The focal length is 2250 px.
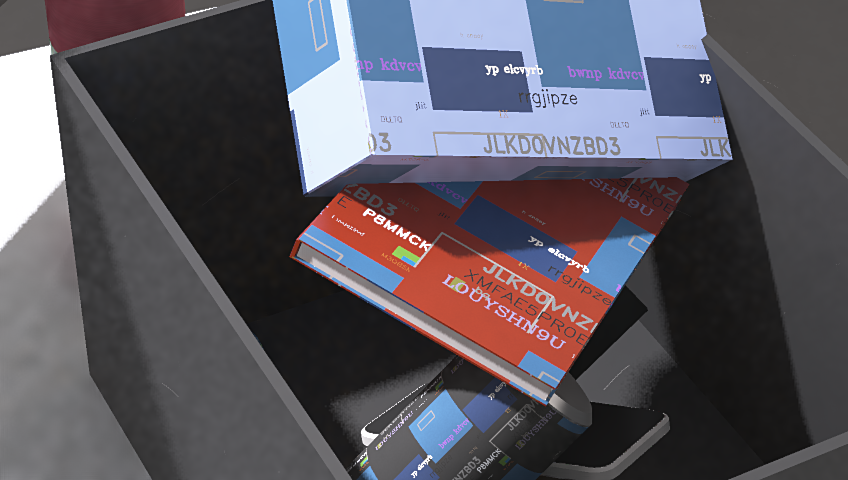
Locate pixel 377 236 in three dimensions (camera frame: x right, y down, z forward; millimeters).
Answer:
(-21, -2, 1017)

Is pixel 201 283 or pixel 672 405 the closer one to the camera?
pixel 201 283

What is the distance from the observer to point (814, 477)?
919 millimetres

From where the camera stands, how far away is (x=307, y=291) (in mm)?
1293

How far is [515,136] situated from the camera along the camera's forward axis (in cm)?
104.4

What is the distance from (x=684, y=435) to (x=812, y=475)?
0.996 feet

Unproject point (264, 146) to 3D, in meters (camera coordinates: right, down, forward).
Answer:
(-0.086, -0.050, 1.210)

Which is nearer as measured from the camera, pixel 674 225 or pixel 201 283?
pixel 201 283

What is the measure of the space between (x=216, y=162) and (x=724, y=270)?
275 millimetres

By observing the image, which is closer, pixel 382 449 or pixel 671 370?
pixel 382 449

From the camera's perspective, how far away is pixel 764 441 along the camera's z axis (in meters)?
1.20

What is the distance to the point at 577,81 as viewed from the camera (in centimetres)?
107.5

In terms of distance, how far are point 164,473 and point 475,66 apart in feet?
0.93

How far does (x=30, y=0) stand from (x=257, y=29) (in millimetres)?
2052

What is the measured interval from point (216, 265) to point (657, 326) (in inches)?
9.85

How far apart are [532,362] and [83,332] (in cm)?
38.1

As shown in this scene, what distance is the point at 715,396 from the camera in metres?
1.23

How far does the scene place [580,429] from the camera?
3.341ft

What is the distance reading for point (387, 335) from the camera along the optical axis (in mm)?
1279

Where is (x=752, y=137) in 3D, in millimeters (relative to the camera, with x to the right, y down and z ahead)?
(162, -51, 1111)

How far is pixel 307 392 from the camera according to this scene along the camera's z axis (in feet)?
4.08
